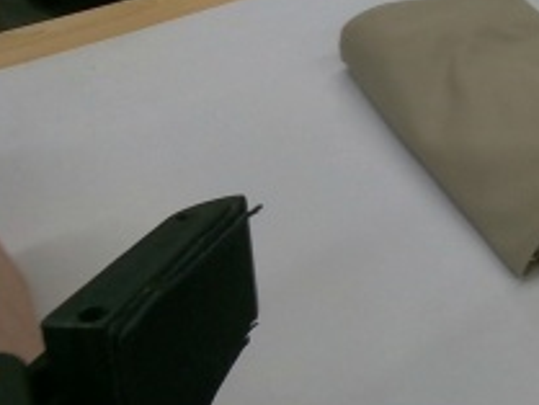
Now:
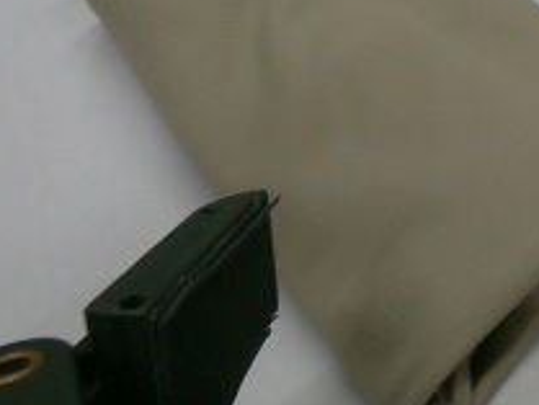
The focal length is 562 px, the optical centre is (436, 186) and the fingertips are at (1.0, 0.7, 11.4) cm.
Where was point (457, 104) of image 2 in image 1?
out of view
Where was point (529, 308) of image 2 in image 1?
out of view
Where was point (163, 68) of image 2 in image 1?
[394, 88]
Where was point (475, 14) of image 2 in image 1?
out of view
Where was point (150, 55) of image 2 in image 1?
[387, 82]
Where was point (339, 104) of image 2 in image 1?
[492, 109]
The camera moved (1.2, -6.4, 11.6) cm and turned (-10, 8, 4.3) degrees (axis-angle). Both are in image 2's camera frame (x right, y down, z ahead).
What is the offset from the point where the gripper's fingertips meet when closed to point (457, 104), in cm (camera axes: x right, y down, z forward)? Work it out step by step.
Same point in image 1: out of view, so can't triangulate
Estimated depth: about 15.1 cm
Right of the camera = (x - centre x) * depth / focal length = (457 - 436) * 15.1 / 562 = 0.6 cm
Down from the camera = (y - centre y) * depth / focal length = (104 - 186) * 15.1 / 562 = -2.2 cm
Offset = (right, down, depth) - fingertips = (0.6, -2.2, 15.1) - (1.0, 0.7, 11.4) = (-0.4, -2.9, 3.7) cm
Would closing now pinch that exact spot? no
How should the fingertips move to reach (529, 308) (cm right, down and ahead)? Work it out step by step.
Same point in image 1: out of view, so can't triangulate
Estimated depth: about 14.5 cm
Right of the camera = (x - centre x) * depth / focal length = (529 - 436) * 14.5 / 562 = 2.4 cm
Down from the camera = (y - centre y) * depth / focal length = (308 - 186) * 14.5 / 562 = 3.1 cm
Offset = (right, down, depth) - fingertips = (2.4, 3.1, 14.5) - (1.0, 0.7, 11.4) = (1.4, 2.4, 3.1) cm
Would closing now pinch that exact spot? no
